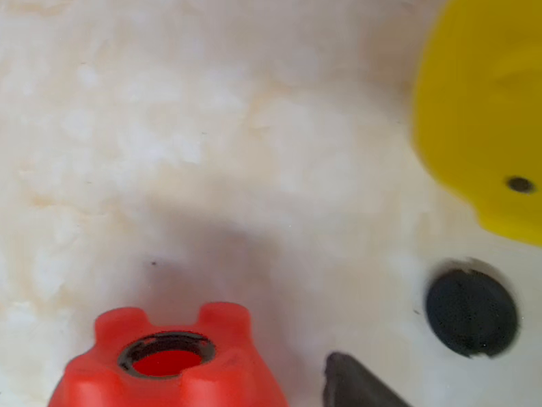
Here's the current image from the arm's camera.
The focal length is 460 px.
Let me check the distance from the spot at pixel x=486, y=361 to the spot at pixel x=147, y=38. (in centimeters) Roughly is fine. Format: JSON
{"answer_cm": 24}
How far do you reckon the spot at pixel x=463, y=265 is from the spot at pixel x=288, y=382 in centimeters? Roughly is fine. Format: JSON
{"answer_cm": 10}
Estimate the true distance between the spot at pixel x=42, y=48 and the spot at pixel x=534, y=34. (in centimeters) Roughly is fine. Format: JSON
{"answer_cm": 26}
how about the spot at pixel x=534, y=34, is it farther than 14 cm from the camera
Format: JSON
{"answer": true}
